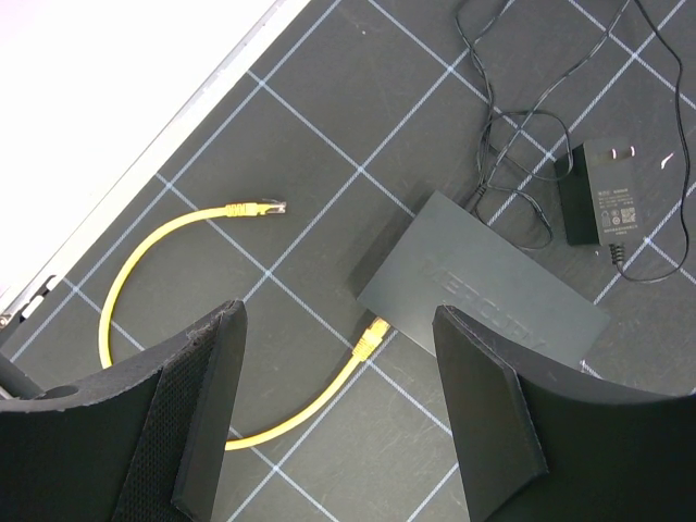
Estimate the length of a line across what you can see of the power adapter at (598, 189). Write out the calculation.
Actual span: about 7.3 cm
Opposite edges: (593, 139), (604, 245)
Span in pixels = sqrt((604 - 593)^2 + (245 - 139)^2) = 107 px
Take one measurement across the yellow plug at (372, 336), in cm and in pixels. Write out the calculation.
Actual span: about 3.3 cm
Opposite edges: (357, 356), (385, 322)
Span in pixels = sqrt((385 - 357)^2 + (356 - 322)^2) = 44 px
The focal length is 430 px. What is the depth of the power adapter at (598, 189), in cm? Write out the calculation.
Distance = focal length * actual span / span in pixels = 430 * 7.3 / 107 = 29.3 cm
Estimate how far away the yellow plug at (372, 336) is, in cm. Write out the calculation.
Distance = focal length * actual span / span in pixels = 430 * 3.3 / 44 = 32.2 cm
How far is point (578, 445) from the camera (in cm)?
6.0
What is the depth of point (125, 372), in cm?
8.7
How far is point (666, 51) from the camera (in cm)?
34.1
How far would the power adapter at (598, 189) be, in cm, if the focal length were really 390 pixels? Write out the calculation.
Distance = focal length * actual span / span in pixels = 390 * 7.3 / 107 = 26.6 cm
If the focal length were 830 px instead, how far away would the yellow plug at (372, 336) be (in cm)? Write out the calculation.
Distance = focal length * actual span / span in pixels = 830 * 3.3 / 44 = 62.2 cm
